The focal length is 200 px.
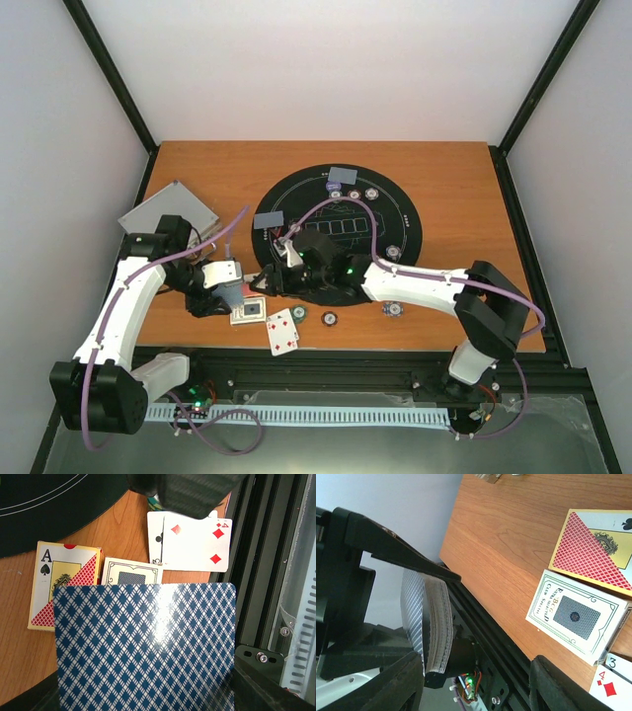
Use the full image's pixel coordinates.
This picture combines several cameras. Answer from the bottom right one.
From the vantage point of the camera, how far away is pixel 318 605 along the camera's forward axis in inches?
4.81

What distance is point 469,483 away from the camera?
41.6 cm

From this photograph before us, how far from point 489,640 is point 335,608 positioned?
23.9 cm

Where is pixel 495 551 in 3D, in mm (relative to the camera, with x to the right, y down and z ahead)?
(35, -67, 332)

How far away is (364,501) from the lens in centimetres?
42.2

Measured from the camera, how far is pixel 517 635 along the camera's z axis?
11.00 inches

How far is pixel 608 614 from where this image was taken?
0.556ft

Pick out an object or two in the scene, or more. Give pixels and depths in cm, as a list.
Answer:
- deck [428, 625]: 11.7 cm

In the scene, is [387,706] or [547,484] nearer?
[387,706]

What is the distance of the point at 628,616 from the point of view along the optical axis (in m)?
0.169

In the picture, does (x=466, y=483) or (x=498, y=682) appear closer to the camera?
(x=498, y=682)

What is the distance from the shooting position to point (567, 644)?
0.652 ft

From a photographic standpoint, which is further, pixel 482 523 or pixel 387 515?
pixel 387 515

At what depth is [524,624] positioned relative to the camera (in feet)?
0.886

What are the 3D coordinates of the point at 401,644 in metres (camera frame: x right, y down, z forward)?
(-0.056, 0.041, 0.156)

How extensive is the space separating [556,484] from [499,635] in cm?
21.8

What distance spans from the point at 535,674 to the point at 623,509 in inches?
7.23
